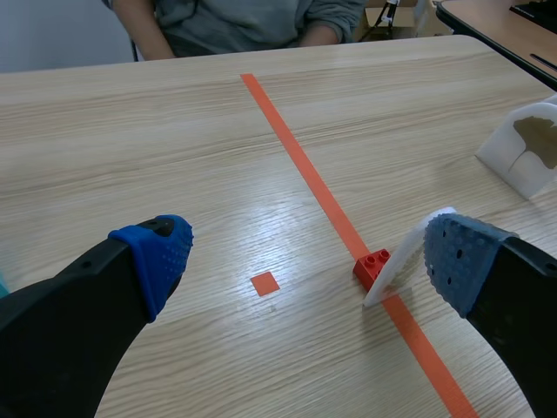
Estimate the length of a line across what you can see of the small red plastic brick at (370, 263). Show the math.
Physical size ≈ 3.3 cm
Edges: (359, 281), (378, 251)
Size in the image = sqrt((378 - 359)^2 + (281 - 251)^2) = 36 px
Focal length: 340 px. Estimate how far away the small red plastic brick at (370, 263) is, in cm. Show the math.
Distance = focal length * physical size / size in the image = 340 * 3.3 / 36 = 31.2 cm
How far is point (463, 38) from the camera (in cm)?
70.5
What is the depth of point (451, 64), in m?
0.62
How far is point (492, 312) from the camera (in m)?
0.09
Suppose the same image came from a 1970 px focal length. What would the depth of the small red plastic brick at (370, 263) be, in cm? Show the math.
Distance = focal length * physical size / size in the image = 1970 * 3.3 / 36 = 180.6 cm
